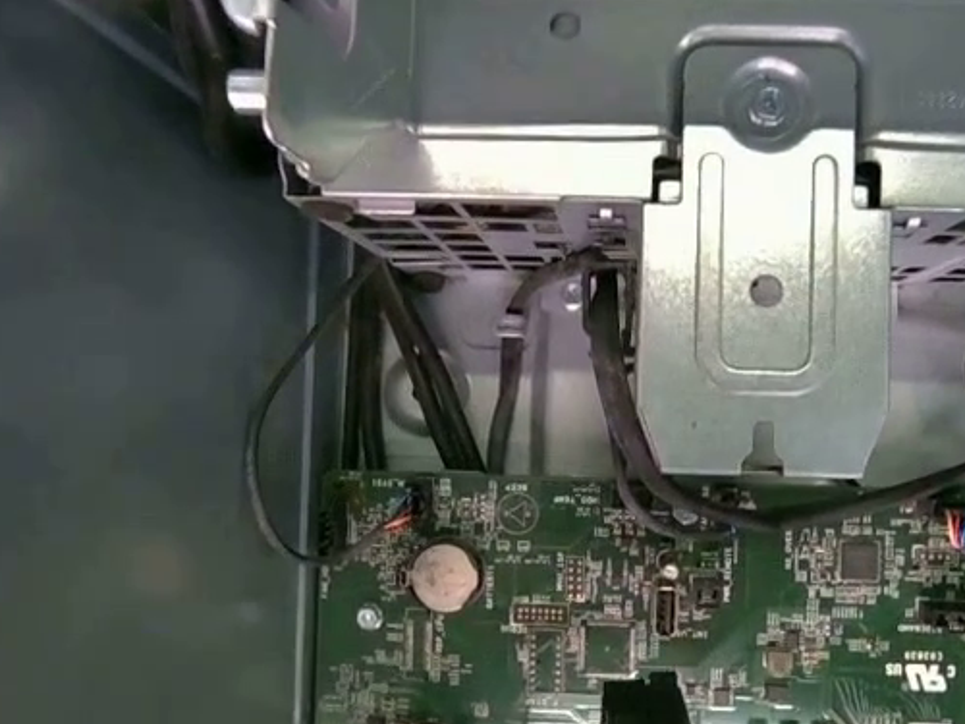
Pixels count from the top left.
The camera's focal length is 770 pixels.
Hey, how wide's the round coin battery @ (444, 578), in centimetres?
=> 2.0 cm
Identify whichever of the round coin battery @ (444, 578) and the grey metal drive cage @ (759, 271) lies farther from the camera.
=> The round coin battery
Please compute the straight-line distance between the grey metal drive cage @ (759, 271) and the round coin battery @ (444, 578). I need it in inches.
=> 5.3 in
